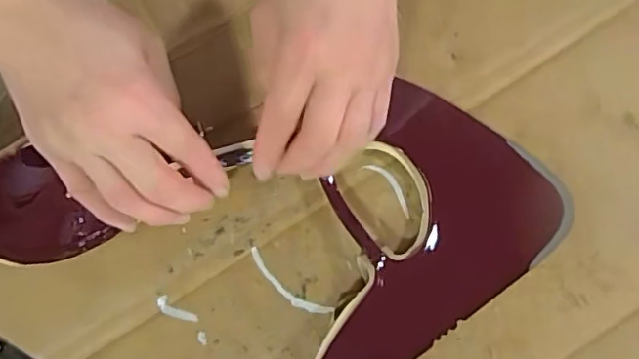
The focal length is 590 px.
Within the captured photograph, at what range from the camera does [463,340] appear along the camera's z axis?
0.359 metres

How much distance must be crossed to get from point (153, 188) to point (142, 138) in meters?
0.029

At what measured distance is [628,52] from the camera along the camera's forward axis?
1.239 ft

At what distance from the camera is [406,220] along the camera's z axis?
14.61 inches

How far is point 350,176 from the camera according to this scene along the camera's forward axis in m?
0.375

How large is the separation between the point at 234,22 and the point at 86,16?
0.115 metres

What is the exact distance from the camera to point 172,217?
0.330 meters

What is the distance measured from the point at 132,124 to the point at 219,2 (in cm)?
12.7

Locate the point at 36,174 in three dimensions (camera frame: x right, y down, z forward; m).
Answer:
(-0.171, -0.003, 0.363)

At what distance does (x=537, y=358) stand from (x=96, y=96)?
0.290 m

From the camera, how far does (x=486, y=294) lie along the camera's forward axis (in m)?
0.351

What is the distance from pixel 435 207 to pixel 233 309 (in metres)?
0.141

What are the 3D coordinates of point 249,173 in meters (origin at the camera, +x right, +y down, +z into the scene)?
(-0.044, -0.004, 0.375)

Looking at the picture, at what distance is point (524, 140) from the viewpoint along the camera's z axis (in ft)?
1.216

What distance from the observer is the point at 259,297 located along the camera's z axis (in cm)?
37.0

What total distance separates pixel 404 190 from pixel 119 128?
176 millimetres

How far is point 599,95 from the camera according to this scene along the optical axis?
0.374 metres

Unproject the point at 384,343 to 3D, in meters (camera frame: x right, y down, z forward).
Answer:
(0.038, 0.096, 0.344)
